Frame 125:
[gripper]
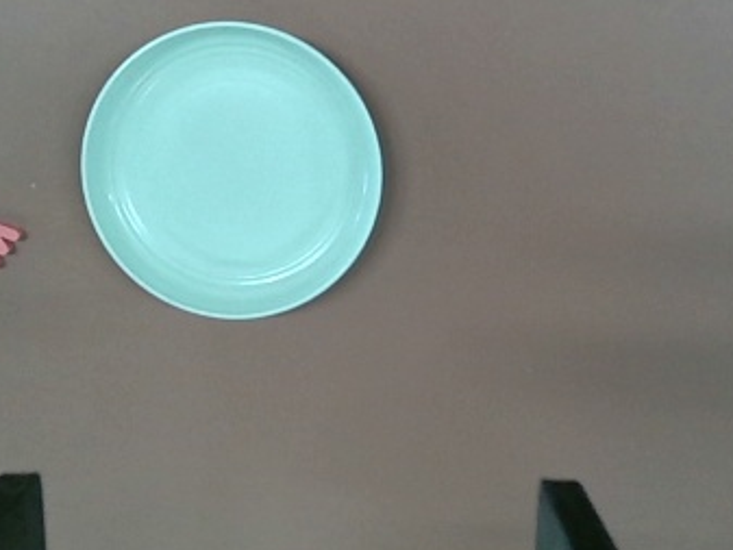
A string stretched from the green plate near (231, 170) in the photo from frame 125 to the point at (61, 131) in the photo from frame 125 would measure 12.2 cm.
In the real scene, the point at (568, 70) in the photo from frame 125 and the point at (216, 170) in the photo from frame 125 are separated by 24.4 cm, point to point.
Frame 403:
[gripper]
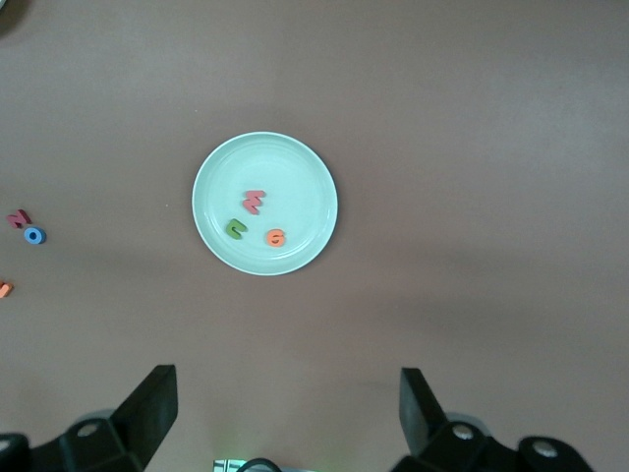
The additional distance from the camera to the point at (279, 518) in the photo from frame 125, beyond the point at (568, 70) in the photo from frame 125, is 10.6 cm.
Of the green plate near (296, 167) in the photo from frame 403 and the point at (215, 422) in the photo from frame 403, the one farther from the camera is the point at (215, 422) in the photo from frame 403.
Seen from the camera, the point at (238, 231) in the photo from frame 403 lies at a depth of 54.9 cm.
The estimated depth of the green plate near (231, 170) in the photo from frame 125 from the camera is 56.6 cm.
